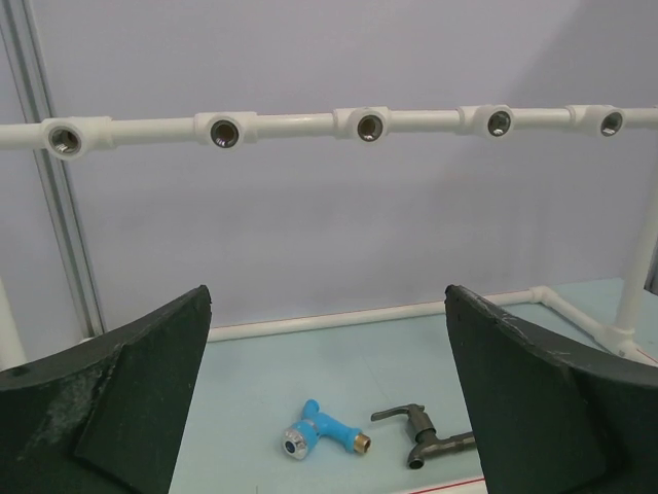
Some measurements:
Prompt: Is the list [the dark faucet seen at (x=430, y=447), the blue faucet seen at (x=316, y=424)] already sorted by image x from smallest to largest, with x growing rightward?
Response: no

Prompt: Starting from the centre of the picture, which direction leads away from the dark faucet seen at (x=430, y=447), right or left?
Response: left

